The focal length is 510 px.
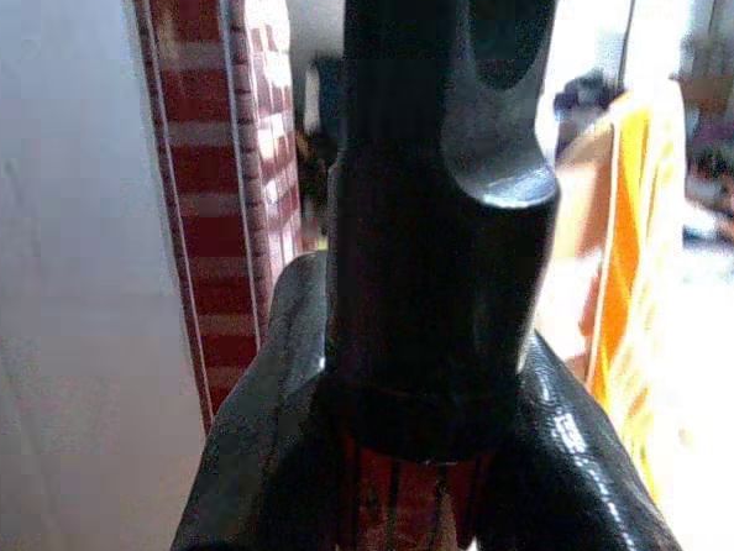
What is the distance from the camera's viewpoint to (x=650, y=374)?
1027 mm

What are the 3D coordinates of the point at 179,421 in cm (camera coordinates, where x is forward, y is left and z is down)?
(44.9, 16.9, 13.2)

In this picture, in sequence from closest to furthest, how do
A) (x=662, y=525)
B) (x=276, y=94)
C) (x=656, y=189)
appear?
(x=662, y=525) → (x=276, y=94) → (x=656, y=189)

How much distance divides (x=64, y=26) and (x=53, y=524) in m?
0.484

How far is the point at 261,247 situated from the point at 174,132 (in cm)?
10.0

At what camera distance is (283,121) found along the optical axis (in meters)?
0.417

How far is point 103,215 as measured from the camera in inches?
15.03

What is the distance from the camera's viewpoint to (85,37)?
0.332 meters

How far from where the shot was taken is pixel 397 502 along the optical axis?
0.208 ft

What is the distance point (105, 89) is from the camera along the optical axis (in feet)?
1.127

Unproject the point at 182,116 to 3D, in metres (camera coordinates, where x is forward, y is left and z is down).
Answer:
(0.339, 0.126, -0.108)

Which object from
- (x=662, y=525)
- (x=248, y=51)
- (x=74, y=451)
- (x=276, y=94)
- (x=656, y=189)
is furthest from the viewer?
(x=656, y=189)

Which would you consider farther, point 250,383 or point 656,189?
point 656,189

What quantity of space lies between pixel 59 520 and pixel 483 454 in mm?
612

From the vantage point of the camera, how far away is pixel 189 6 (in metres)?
0.312

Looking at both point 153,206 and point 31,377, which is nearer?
point 153,206

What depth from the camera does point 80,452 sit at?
477 millimetres

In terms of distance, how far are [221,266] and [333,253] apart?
34.2 cm

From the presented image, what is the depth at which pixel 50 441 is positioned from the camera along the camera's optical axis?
0.475 metres

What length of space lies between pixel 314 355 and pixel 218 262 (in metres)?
0.331

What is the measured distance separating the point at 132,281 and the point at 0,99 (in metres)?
0.157

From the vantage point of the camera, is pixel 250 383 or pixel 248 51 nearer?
pixel 250 383

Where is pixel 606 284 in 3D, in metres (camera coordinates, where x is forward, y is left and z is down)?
(0.947, -0.449, 0.017)
